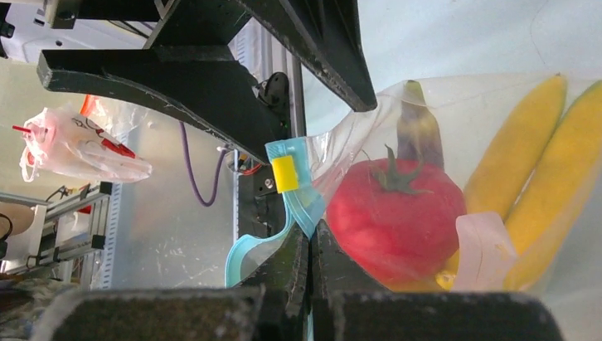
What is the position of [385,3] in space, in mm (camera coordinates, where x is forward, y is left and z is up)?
(520, -123, 242)

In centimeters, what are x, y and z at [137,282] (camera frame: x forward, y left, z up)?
(65.9, 30.2, -20.7)

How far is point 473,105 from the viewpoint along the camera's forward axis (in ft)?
1.271

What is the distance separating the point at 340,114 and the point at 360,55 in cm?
34.6

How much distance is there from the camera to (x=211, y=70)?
21.1cm

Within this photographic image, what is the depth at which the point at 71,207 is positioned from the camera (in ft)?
2.844

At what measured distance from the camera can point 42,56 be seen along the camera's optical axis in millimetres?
161

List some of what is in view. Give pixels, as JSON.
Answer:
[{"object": "yellow banana", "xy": [555, 164]}]

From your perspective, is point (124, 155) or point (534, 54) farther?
point (124, 155)

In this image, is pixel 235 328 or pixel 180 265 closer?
pixel 235 328

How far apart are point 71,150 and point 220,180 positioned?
27.0 cm

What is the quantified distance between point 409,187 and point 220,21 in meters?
0.149

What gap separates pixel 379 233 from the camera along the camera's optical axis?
0.210 metres

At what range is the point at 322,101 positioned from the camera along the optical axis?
0.535 meters

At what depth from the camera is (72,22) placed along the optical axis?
165mm

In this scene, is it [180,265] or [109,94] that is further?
[180,265]

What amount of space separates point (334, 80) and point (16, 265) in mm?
1090

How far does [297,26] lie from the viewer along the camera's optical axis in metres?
0.136
